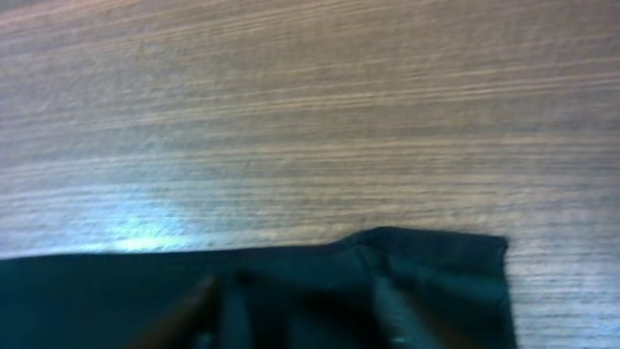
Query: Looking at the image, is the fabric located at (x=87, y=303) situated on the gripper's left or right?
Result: left
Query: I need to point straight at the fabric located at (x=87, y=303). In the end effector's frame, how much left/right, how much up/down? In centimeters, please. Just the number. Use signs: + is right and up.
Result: (-8.4, -2.4)
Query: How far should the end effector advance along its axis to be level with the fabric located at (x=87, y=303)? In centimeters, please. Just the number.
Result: 1.5
